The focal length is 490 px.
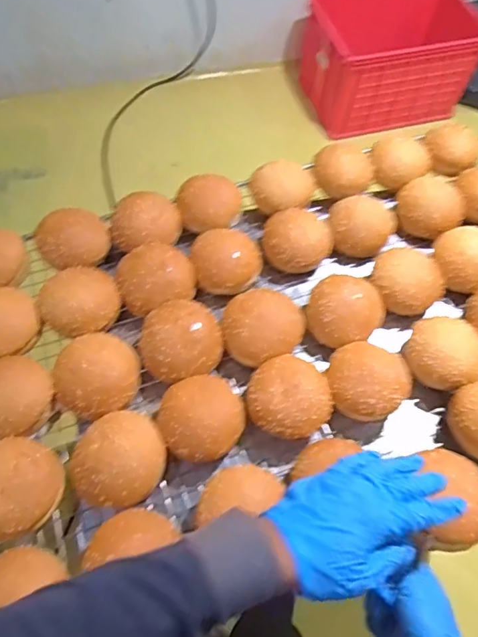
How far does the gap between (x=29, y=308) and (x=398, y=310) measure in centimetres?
48.0

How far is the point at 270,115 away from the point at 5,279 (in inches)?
71.30

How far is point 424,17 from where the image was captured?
1.938 meters

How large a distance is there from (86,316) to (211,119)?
1.723 metres

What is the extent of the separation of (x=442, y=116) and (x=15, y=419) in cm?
201.6

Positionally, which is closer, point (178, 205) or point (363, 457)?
point (363, 457)

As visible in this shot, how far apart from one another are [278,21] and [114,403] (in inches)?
76.44

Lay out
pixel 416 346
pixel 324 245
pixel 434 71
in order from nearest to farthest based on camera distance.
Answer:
pixel 416 346 → pixel 324 245 → pixel 434 71

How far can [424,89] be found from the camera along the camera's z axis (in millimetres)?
1840

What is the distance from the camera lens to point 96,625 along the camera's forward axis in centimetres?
31.8

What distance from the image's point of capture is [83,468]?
524 millimetres

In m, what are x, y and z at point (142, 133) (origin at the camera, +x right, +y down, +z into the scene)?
(-0.394, -0.756, 1.969)

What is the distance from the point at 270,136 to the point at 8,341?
1.888 metres

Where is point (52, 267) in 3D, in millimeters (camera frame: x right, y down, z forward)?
(-256, -70, 677)

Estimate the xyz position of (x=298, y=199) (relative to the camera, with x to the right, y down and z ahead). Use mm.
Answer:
(88, -178, 715)

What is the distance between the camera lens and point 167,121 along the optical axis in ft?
6.611

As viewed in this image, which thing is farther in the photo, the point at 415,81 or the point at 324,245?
the point at 415,81

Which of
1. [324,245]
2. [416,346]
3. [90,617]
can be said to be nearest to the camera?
[90,617]

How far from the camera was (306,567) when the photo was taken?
0.362m

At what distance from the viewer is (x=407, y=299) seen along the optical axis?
643mm

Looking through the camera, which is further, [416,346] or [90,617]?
[416,346]

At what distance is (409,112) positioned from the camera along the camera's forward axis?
6.325ft

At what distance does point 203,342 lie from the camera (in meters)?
0.587
